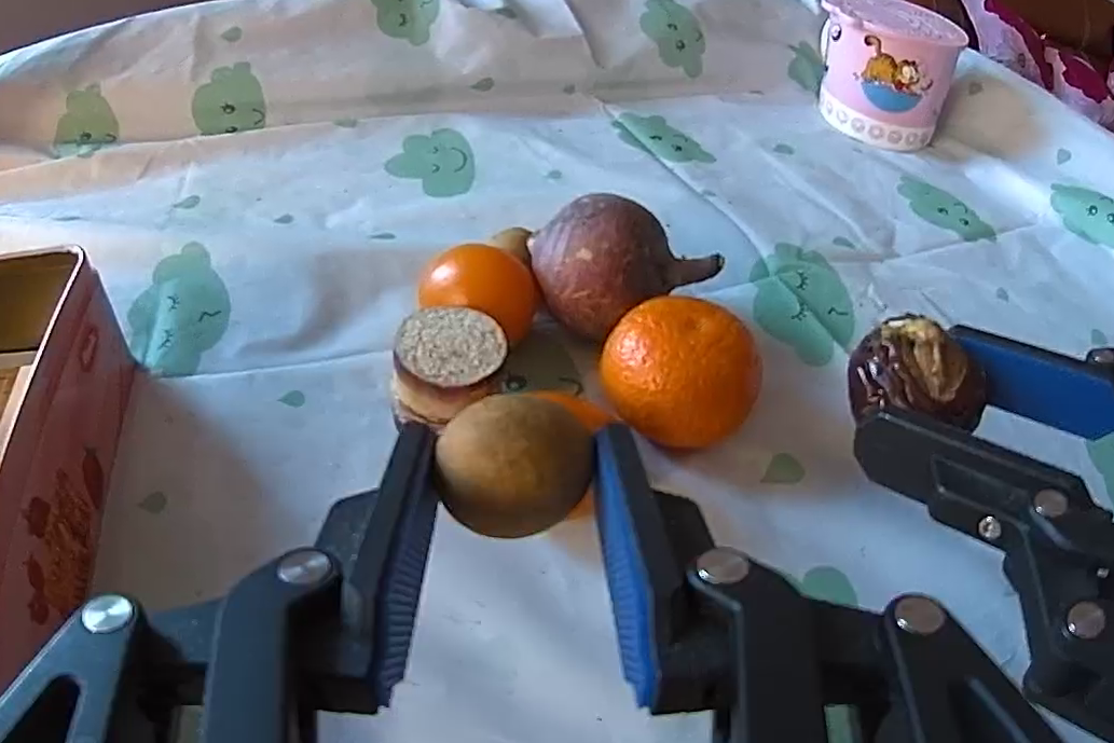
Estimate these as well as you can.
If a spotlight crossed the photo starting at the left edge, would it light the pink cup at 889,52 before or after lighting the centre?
after
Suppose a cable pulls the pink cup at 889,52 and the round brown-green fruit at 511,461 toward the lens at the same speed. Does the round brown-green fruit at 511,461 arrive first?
yes
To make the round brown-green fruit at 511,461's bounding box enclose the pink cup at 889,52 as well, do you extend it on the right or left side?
right
